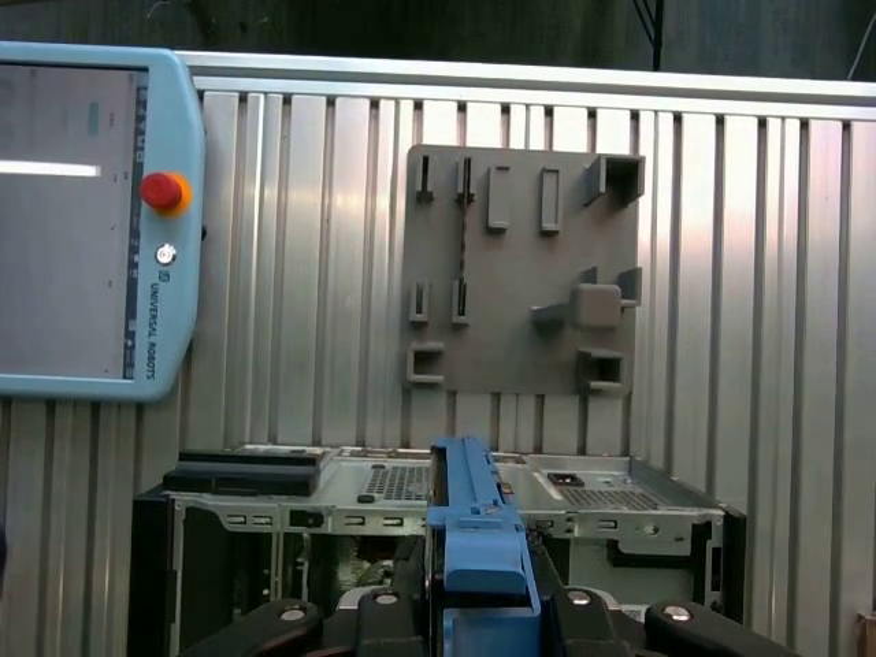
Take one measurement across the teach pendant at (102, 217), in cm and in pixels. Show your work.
True size ≈ 29.0 cm
Endpoints: (102, 47), (102, 398)
Size in the image = 398 - 47 = 351 px
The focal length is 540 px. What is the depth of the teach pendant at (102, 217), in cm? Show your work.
Depth = focal length × true size / size in the image = 540 × 29.0 / 351 = 44.6 cm
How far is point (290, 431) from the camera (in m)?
0.480
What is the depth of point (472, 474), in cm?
19.5
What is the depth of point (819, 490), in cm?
49.1
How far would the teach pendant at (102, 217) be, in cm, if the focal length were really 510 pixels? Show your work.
Depth = focal length × true size / size in the image = 510 × 29.0 / 351 = 42.1 cm
